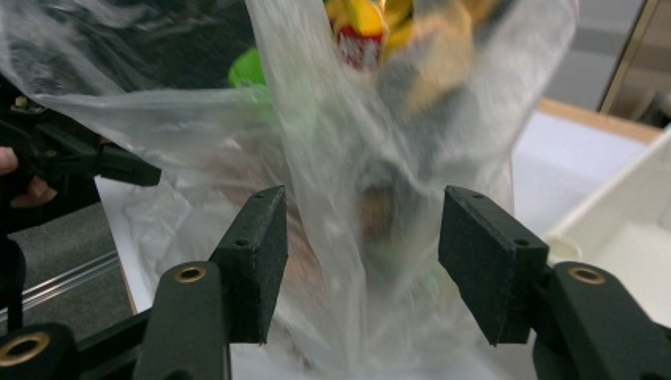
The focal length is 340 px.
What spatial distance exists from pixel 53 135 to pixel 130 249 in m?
0.11

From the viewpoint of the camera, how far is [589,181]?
33.1 centimetres

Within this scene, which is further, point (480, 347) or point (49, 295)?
point (49, 295)

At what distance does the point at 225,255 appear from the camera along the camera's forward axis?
71mm

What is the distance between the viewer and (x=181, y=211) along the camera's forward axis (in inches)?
12.58

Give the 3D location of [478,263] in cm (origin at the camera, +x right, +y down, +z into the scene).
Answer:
(3.6, 1.8, 8.4)

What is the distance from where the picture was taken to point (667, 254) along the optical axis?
251 millimetres

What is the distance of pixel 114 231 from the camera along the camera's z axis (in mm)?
315

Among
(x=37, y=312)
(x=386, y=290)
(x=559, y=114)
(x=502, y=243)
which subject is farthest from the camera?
(x=37, y=312)

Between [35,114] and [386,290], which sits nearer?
[386,290]

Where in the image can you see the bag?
(333, 197)

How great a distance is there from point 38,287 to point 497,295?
4.864 feet

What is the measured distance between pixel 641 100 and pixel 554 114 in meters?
1.40

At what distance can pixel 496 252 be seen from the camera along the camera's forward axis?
0.08 metres

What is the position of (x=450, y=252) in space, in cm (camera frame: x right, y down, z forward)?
(3.4, 1.8, 10.1)

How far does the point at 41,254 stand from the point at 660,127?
2541 mm

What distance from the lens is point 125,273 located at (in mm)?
277

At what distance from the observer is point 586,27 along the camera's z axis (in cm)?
116.5
